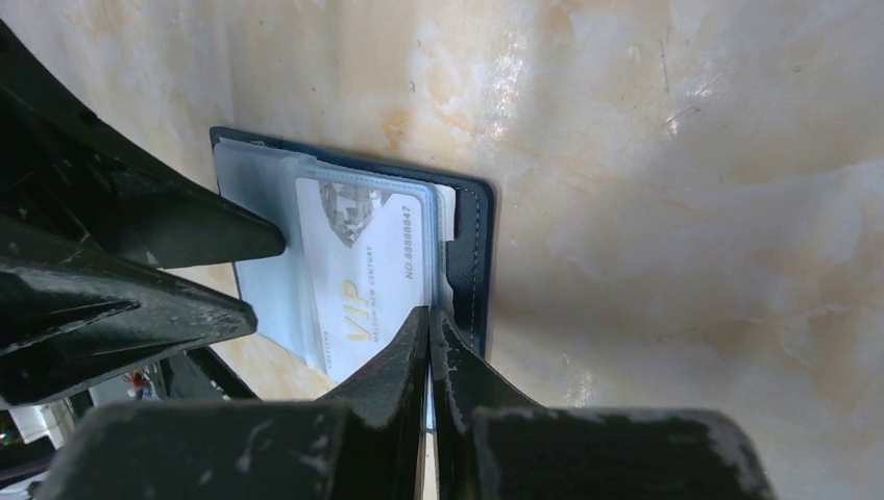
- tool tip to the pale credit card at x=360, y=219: 4.0 cm
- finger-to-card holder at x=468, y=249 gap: 2.8 cm
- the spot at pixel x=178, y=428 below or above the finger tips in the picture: below
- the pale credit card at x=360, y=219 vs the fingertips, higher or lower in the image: higher
